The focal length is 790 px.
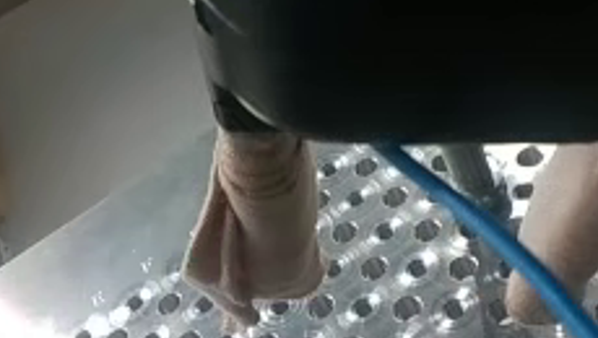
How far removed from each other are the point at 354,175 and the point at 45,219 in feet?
4.435

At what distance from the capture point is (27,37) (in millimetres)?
2113

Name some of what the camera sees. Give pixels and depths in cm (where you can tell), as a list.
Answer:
- cable (583, 323)
- post (477, 178): 22.9 cm

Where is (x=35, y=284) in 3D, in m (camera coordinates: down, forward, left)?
(0.043, 0.301, 0.097)

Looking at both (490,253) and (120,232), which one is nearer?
(490,253)

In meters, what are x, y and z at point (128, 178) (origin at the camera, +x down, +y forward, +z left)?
(0.018, 1.521, 0.316)

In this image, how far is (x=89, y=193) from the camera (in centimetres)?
153.1

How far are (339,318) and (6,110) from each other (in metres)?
1.784

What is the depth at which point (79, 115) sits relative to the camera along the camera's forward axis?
173.6cm

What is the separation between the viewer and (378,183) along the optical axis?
26.2 cm

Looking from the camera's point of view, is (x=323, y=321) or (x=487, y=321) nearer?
(x=487, y=321)

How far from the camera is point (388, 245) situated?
241mm

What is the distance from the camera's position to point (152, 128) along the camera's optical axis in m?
1.602

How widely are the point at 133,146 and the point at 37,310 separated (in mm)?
1316

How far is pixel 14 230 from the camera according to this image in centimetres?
154.1

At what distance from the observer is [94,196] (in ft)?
4.988

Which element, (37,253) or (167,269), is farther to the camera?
(37,253)
